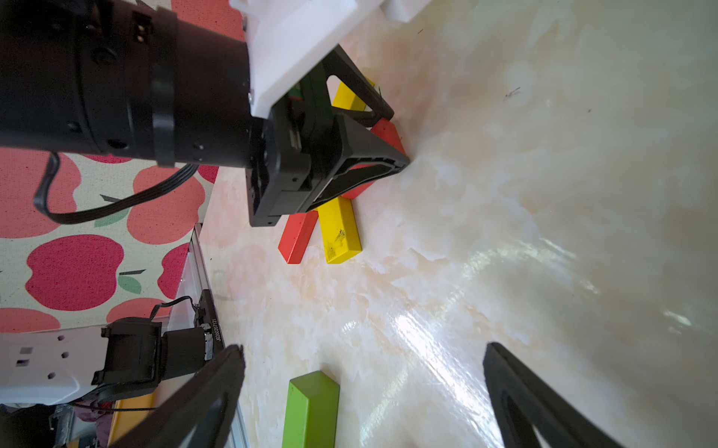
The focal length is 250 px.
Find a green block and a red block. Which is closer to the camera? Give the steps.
Green block: at (312, 397), depth ≈ 18.4 cm
Red block: at (303, 221), depth ≈ 24.6 cm
Depths: 18.4 < 24.6
Closer to the camera: green block
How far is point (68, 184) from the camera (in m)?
0.458
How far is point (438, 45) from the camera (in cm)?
18.1
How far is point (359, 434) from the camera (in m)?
0.182
